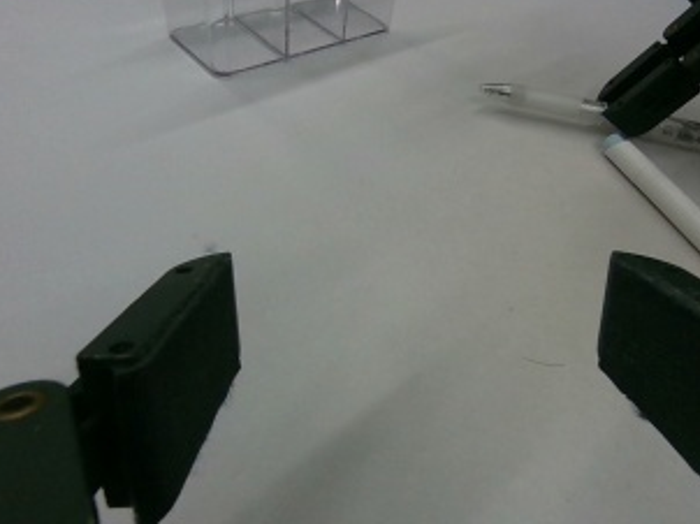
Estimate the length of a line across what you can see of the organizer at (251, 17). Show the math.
Real span ≈ 13.1 cm
Edges: (168, 22), (388, 22)
Span in the image = 388 − 168 = 220 px
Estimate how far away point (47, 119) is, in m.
0.224
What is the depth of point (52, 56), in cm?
25.8
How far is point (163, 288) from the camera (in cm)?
8.1
